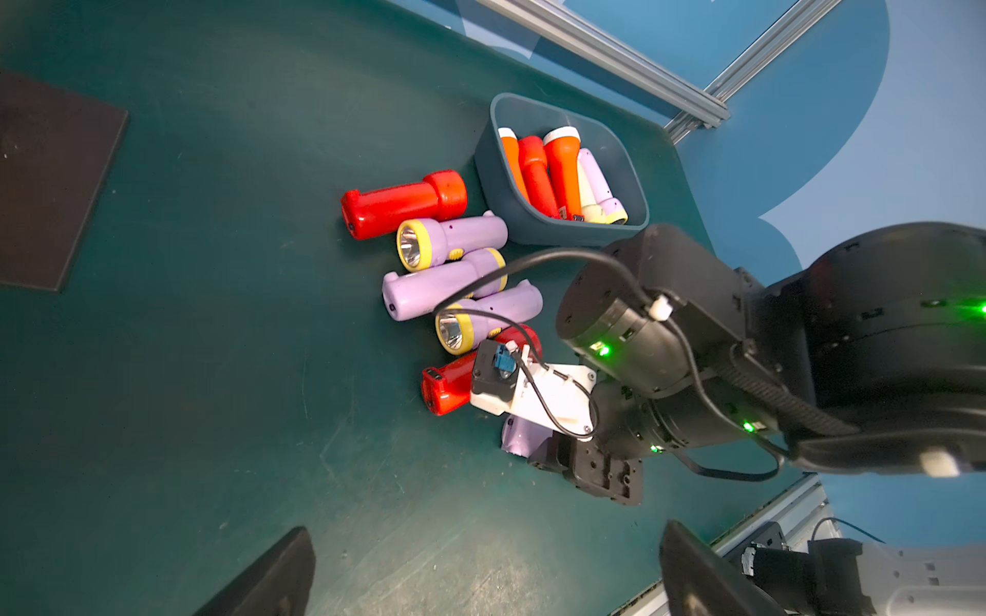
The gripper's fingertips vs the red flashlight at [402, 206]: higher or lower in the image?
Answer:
In the image, the gripper's fingertips appear lower than the red flashlight at [402, 206].
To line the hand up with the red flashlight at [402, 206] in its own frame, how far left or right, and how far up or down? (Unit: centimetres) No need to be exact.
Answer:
Go 8 cm left and 3 cm up.
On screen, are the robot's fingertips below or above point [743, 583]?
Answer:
In the photo, the robot's fingertips are above point [743, 583].
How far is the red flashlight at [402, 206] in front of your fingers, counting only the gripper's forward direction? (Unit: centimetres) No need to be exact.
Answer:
27 cm from the fingertips.
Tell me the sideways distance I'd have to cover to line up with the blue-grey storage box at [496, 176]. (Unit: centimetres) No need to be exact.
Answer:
1 cm right or so.
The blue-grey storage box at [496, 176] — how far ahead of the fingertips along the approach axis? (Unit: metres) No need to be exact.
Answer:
0.35 m forward.
